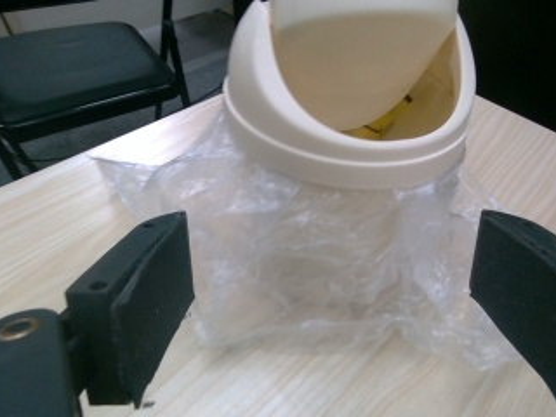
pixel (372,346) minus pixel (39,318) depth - 18 cm
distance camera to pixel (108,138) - 137 cm
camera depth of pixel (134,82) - 90 cm
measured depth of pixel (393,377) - 23 cm
